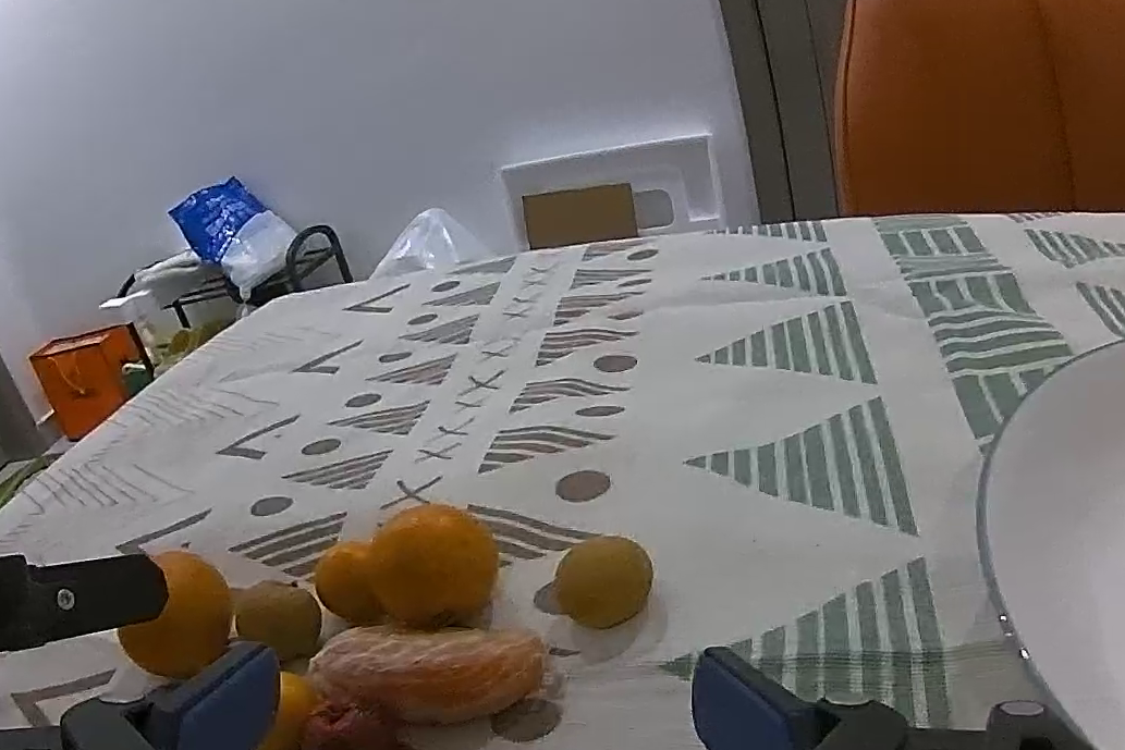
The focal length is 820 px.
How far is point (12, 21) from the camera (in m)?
1.817
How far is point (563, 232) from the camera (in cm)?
166.8
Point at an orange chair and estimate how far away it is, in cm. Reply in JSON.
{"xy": [1060, 91], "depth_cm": 52.5}
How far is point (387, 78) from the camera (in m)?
1.652
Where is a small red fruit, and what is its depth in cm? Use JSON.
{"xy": [349, 739], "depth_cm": 19.4}
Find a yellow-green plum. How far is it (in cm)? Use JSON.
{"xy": [604, 578], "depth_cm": 21.8}
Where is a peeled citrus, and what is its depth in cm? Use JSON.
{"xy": [430, 671], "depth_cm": 20.4}
